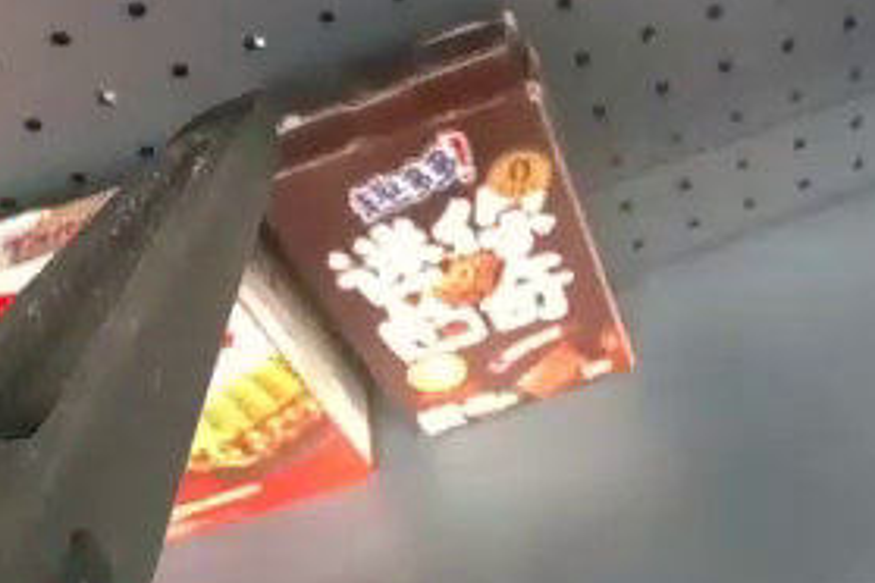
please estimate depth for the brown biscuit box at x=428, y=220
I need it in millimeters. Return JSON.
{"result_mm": 330}
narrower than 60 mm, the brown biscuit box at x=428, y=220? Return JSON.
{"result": false}
